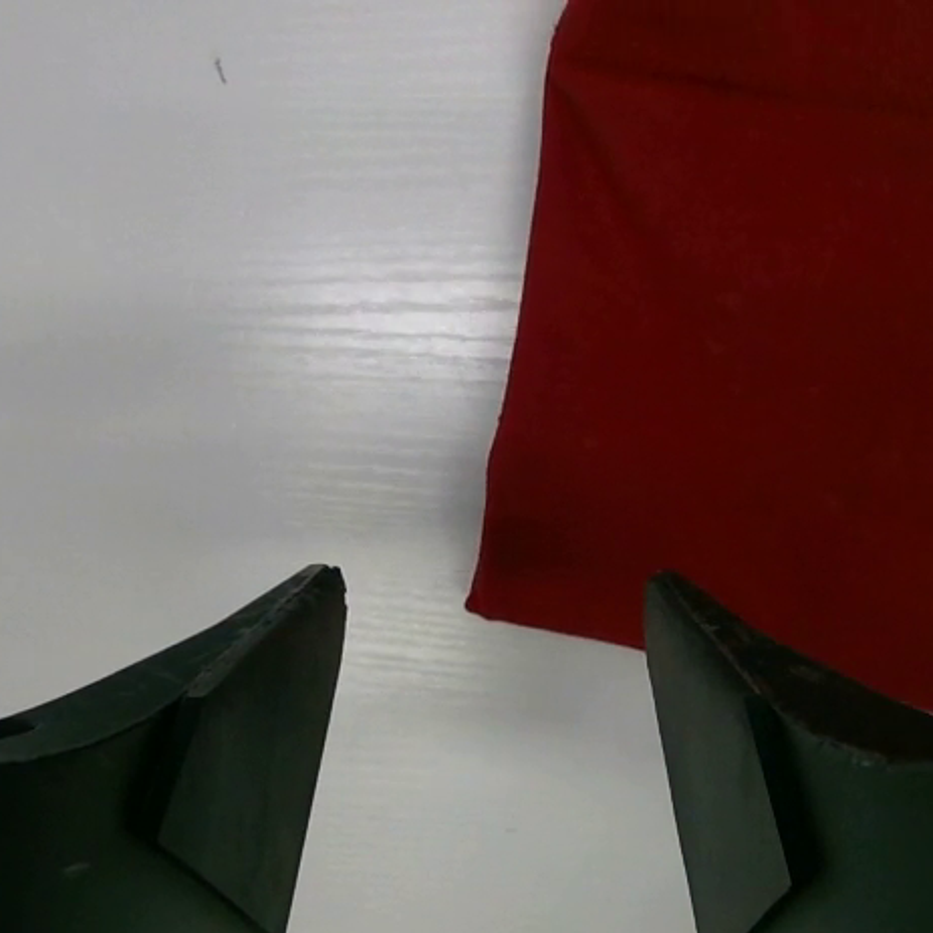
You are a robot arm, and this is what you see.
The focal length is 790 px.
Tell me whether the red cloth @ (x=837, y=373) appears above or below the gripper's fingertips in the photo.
In the photo, the red cloth @ (x=837, y=373) is above the gripper's fingertips.
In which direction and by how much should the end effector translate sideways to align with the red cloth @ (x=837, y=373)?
Estimate: 83 millimetres to the right.
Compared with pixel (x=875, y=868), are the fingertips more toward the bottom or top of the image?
The fingertips are nearer the top of the image than pixel (x=875, y=868).
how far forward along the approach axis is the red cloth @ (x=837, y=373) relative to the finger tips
63 millimetres ahead.
